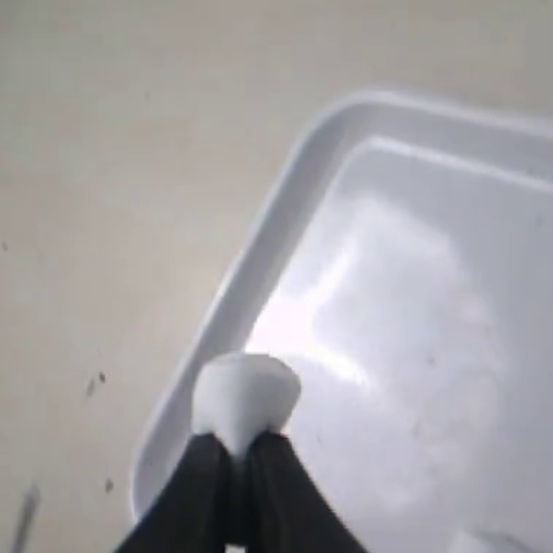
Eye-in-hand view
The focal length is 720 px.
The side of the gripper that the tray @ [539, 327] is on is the right.
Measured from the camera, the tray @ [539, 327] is 20 centimetres away.
